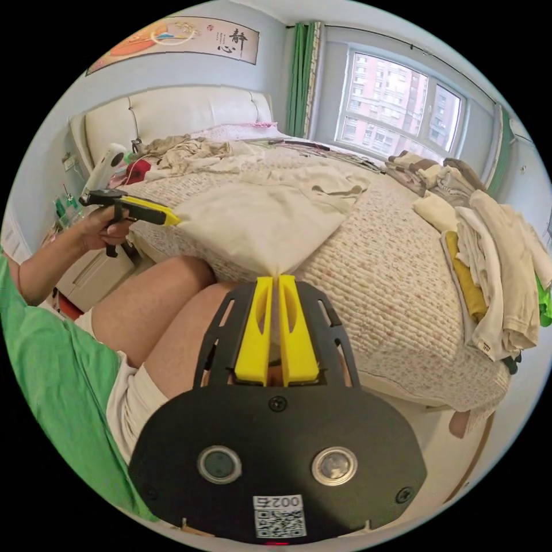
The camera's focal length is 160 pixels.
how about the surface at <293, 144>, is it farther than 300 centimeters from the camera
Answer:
No
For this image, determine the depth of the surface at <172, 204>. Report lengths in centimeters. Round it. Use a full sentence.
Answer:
The surface at <172, 204> has a depth from the camera of 42 centimeters.
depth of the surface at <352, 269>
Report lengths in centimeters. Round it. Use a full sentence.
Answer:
The z-distance from the camera to the surface at <352, 269> is 28 centimeters.
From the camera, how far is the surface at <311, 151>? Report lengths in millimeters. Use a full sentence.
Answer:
In camera coordinates, the surface at <311, 151> has a depth of 1073 millimeters.
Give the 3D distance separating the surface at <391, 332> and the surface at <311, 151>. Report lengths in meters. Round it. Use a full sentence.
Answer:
A string stretched from the surface at <391, 332> to the surface at <311, 151> would measure 1.43 meters.
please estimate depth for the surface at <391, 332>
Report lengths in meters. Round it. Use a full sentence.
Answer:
Seen from the camera, the surface at <391, 332> lies at a depth of 0.25 meters.
